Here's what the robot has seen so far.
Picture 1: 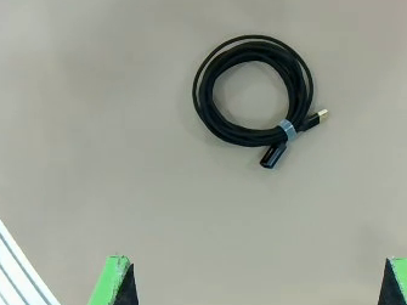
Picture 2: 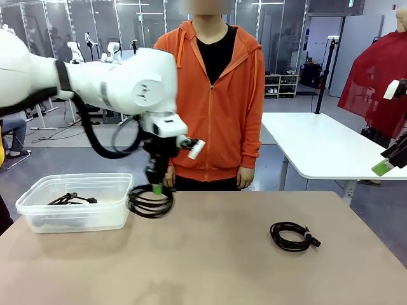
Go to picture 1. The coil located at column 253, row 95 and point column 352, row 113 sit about 113 mm from each other.
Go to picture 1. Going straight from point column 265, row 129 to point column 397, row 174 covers 158 mm.
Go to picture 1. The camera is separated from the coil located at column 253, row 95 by 480 mm.
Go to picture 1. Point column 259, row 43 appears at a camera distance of 468 mm.
